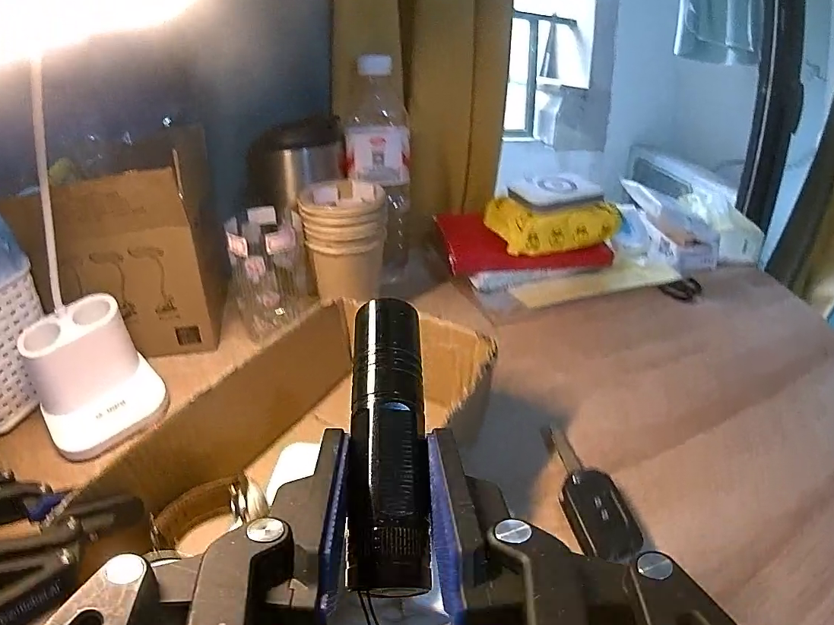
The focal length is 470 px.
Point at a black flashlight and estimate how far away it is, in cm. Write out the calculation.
Pixel: (386, 452)
Endpoints: (351, 448), (427, 447)
Size in pixels = √((427 − 351)² + (448 − 447)²) = 76 px
True size ≈ 1.9 cm
Depth = focal length × true size ÷ size in pixels = 470 × 1.9 ÷ 76 = 11.8 cm
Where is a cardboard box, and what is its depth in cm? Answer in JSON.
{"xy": [257, 384], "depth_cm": 28.4}
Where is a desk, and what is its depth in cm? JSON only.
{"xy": [736, 430], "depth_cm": 28.6}
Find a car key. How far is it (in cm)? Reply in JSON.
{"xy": [591, 498], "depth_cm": 24.1}
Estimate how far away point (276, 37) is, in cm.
36.2
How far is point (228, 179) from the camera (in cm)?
42.2
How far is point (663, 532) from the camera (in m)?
0.229
